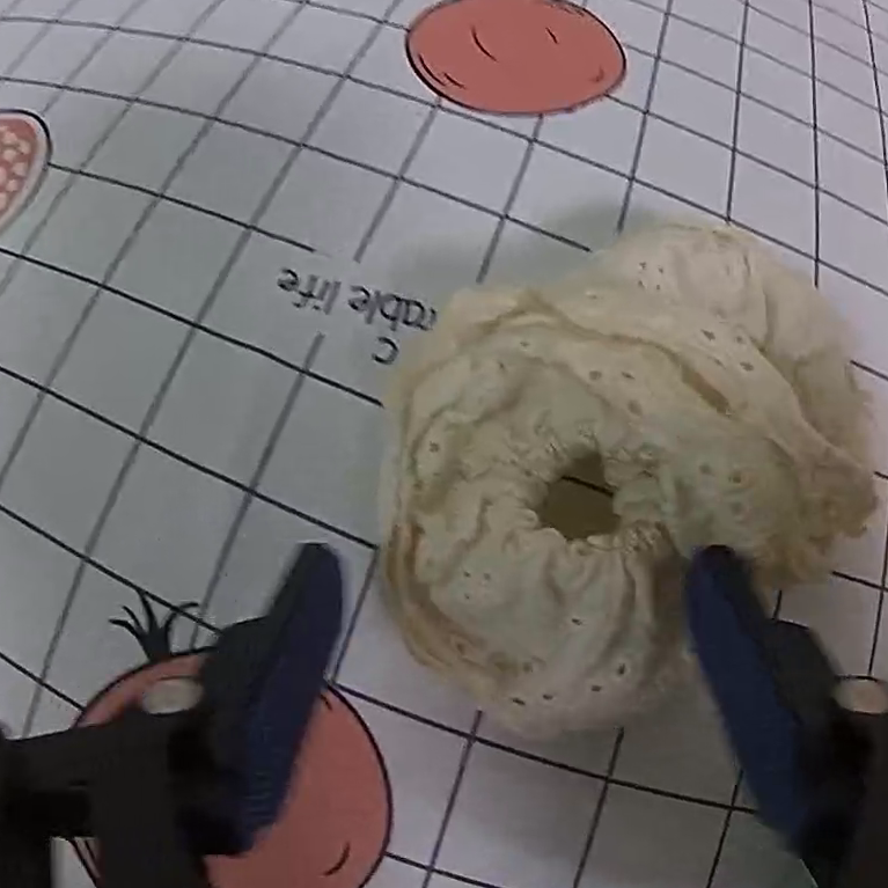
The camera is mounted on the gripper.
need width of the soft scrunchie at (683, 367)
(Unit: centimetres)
7 cm
